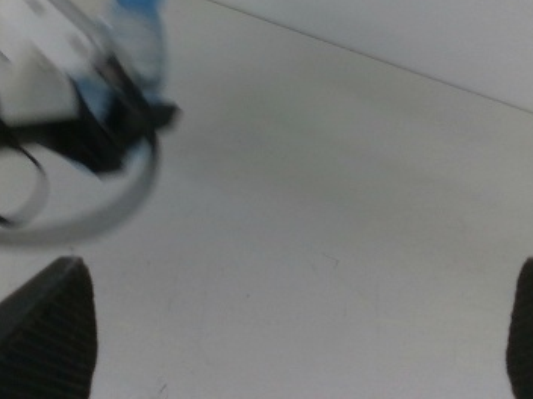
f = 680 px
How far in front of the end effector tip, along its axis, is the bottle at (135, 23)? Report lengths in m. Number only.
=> 0.347
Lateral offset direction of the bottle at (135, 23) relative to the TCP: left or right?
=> left
